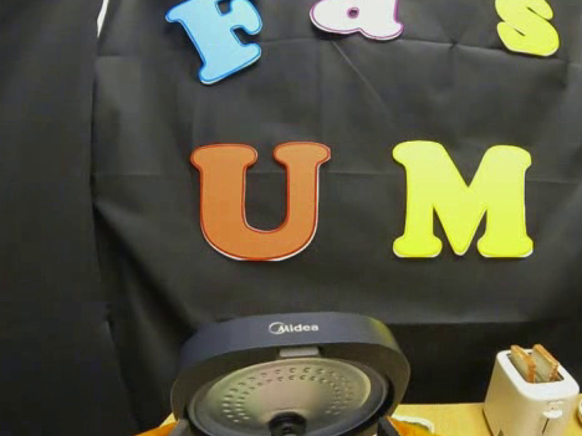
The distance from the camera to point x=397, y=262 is 869 mm.
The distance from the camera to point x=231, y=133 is 906 mm.
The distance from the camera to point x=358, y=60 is 879 mm.
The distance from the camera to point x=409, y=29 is 867 mm.
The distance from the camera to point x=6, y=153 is 686 mm.
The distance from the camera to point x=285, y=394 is 330 mm.
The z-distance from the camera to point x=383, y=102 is 879 mm.
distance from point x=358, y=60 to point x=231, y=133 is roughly 365 mm
